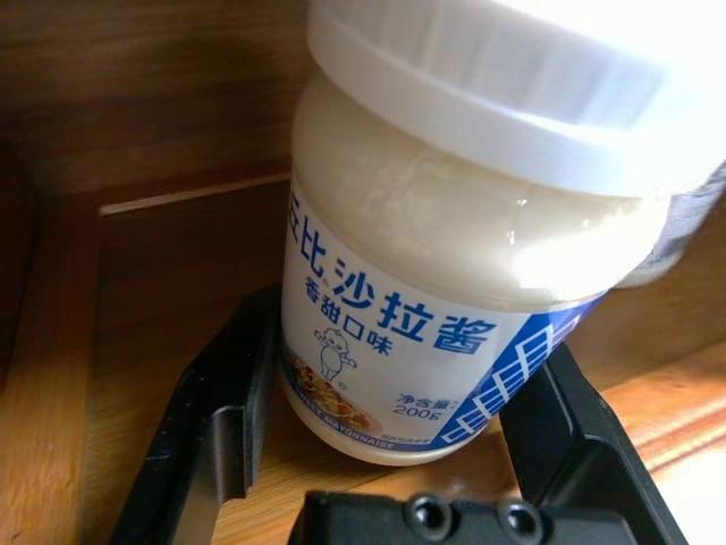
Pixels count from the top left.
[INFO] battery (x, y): no battery visible
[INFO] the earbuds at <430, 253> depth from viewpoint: can't see any earbuds
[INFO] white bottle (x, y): <453, 260>
